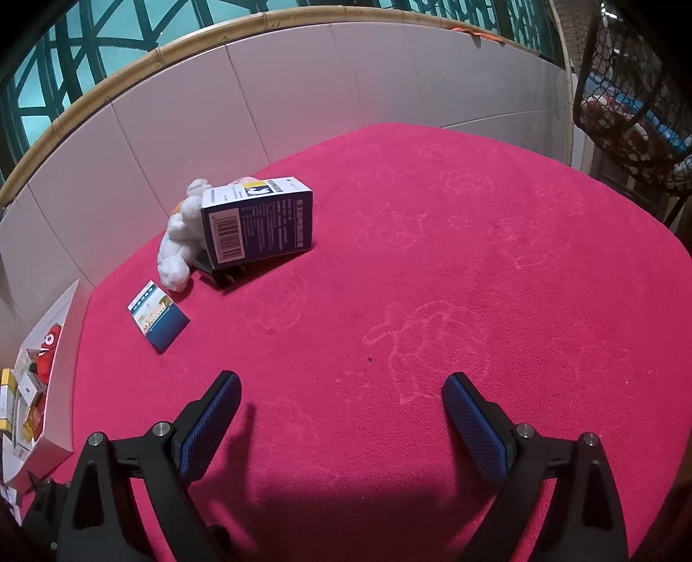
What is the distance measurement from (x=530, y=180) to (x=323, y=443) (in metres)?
0.305

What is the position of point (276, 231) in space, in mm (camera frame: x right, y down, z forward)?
(-48, -49, 186)

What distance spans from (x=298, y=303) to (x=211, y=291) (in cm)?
9.1

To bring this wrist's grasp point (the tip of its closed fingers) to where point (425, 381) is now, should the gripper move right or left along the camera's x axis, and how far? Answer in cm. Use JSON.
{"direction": "right", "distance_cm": 4.0}

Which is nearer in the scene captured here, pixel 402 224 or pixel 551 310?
pixel 551 310

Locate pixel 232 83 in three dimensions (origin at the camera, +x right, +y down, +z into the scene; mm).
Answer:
(-172, -339, 289)

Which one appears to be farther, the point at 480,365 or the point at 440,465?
the point at 480,365

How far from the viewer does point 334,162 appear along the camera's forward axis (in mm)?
339

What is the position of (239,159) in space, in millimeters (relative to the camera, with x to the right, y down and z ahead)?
(-169, -231, 374)

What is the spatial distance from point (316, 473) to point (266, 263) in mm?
165

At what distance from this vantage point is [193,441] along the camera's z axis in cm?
6.5

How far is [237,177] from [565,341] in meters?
0.471

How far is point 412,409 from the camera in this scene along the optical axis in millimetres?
114

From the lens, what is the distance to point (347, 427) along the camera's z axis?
0.115 metres

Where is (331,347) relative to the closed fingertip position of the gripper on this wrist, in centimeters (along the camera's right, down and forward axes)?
(-0.7, -0.9, 1.8)

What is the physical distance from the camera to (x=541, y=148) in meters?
0.909

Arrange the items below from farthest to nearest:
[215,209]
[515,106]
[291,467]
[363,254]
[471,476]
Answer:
[515,106] > [363,254] > [215,209] > [291,467] > [471,476]

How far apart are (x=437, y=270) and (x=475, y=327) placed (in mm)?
48

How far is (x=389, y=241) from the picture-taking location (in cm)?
19.5

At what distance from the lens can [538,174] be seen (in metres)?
0.218

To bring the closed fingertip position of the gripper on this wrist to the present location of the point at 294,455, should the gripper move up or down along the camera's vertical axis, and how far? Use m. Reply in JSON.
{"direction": "down", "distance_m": 0.039}

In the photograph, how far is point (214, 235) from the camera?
0.540ft

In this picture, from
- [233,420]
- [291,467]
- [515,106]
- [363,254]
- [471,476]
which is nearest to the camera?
[471,476]

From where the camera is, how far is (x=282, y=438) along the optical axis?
118 mm

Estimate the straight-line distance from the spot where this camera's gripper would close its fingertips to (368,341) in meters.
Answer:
0.024

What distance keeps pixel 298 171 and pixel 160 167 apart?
22.6cm

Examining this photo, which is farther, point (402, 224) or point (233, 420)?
point (402, 224)
